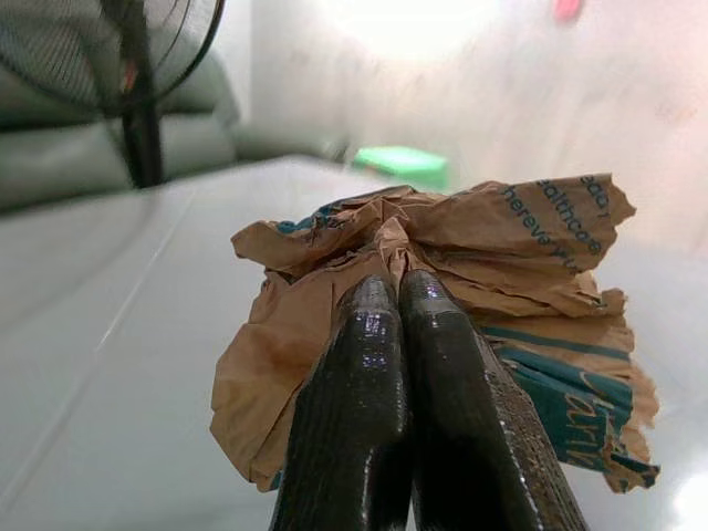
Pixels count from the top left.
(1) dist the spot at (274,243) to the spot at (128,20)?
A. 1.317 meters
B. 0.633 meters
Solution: B.
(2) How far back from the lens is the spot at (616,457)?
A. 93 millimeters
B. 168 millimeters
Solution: A.
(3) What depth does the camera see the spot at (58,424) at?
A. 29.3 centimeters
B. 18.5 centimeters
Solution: B.
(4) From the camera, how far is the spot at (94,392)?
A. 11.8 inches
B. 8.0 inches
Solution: B.
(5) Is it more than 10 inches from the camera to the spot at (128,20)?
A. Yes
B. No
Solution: A.
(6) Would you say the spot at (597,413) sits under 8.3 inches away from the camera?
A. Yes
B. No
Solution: A.
